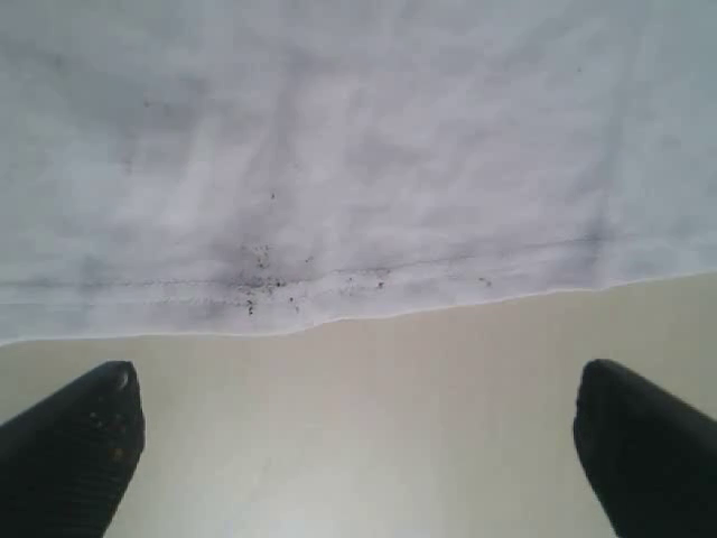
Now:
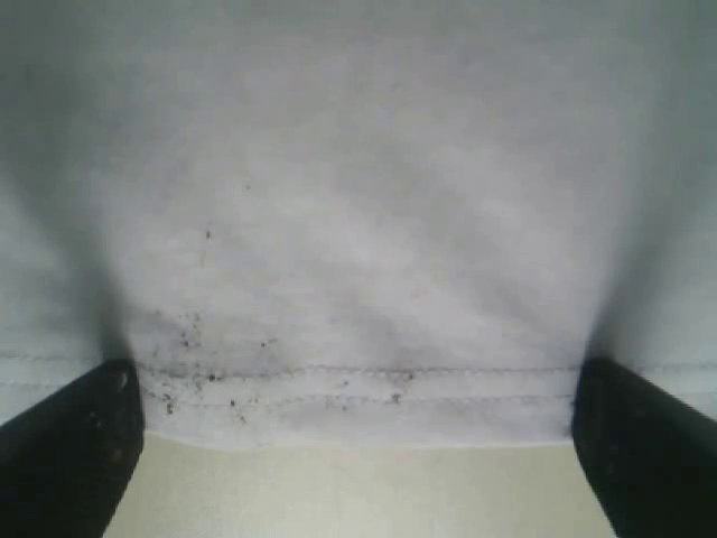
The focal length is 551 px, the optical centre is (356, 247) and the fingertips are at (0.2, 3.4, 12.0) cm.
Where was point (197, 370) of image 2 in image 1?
[269, 281]
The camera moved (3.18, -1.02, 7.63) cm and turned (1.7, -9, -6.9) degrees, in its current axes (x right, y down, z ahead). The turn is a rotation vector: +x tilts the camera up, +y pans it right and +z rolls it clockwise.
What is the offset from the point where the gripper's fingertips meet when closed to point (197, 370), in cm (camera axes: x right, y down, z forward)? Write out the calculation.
Match in image 1: (269, 281)
Lens distortion: small
Corrected for the turn = (269, 281) rotated by (-1.7, 9, 6.9) degrees = (352, 291)
Parallax in x = 352 - 197 = 155 px
Pixels from centre = 352 - 356 = -4 px
Depth = (focal length * move right - pixels from centre * move ahead) / parallax = (551 * 3.18 - (-4) * 7.63) / 155 = (1752.18 - (-30.52)) / 155 = 1782.7 / 155 = 11.5 cm
Right of the camera = (x - centre x) * depth / focal length = (197 - 356) * 11.5 / 551 = -3.3 cm
Down from the camera = (y - centre y) * depth / focal length = (370 - 247) * 11.5 / 551 = 2.6 cm
From the fingertips = (right, down, depth) - fingertips = (-3.3, 2.6, 11.5) - (0.2, 3.4, 12.0) = (-3.5, -0.8, -0.5) cm
Between the fingers? maybe
